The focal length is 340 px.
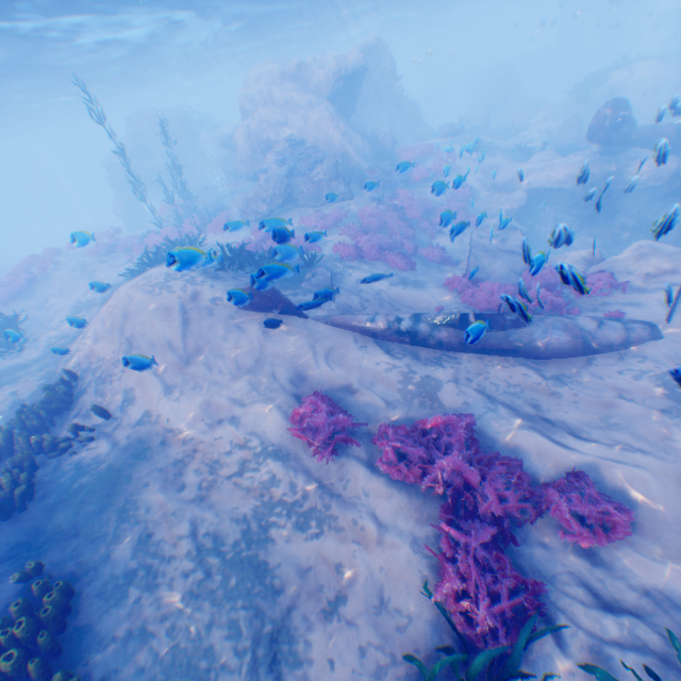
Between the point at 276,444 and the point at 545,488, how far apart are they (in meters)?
4.93

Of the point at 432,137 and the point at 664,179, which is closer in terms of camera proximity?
the point at 664,179

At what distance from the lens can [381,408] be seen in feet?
24.6

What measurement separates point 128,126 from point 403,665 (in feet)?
149

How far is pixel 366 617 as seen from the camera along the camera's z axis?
194 inches

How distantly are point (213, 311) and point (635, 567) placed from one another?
9.98 m

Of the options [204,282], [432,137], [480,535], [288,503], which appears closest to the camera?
[480,535]

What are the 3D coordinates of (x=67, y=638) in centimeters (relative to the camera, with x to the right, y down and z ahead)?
(-408, 446, 509)

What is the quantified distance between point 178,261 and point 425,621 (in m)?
6.23

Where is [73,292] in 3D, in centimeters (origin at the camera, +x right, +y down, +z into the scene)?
(-1378, -250, 1761)

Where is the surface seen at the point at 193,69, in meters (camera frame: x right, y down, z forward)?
(-15.91, -29.23, 36.75)

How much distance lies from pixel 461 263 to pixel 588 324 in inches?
276

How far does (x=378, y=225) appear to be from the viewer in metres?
16.1

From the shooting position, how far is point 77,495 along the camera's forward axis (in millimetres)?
6805

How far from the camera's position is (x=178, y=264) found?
495 centimetres

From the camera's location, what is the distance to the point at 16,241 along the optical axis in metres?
56.8

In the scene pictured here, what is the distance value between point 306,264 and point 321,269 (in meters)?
1.07

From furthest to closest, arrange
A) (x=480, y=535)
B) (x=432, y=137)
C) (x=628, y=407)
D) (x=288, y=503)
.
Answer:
(x=432, y=137) > (x=628, y=407) > (x=288, y=503) > (x=480, y=535)

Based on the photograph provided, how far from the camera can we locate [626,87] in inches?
1035

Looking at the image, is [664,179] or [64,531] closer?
[64,531]

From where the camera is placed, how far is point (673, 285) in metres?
9.26

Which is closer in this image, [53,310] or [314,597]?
[314,597]

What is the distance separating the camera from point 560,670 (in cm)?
419
